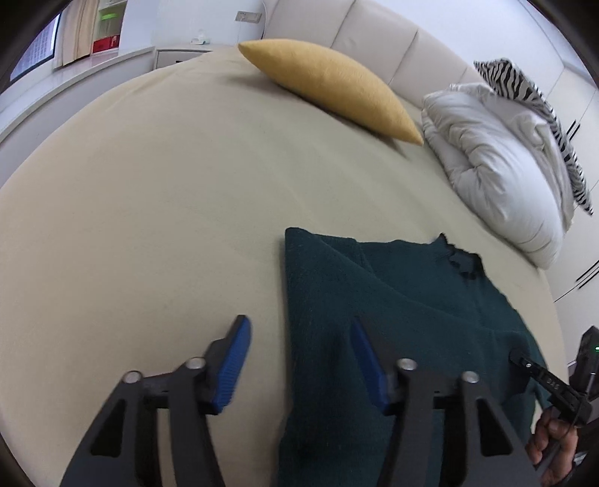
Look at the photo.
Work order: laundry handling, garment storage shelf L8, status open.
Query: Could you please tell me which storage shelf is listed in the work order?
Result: Shelf L8
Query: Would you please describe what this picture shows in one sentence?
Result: A gripper with blue-tipped fingers is held over a bed with a beige sheet, where a dark green garment is laid out near a yellow pillow and a bundled white duvet, while a hand holding another gripper device is visible at the right.
Query: depth of the bed @ (150,187)
(in inches)
Result: 6.5 in.
Query: Which lies at a shorter distance from the camera: the spot at pixel (221,422) or the spot at pixel (145,220)?
Result: Looks like the spot at pixel (221,422).
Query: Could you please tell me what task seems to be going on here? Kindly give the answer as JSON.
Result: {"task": "folding or spreading out a dark green garment on a bed"}
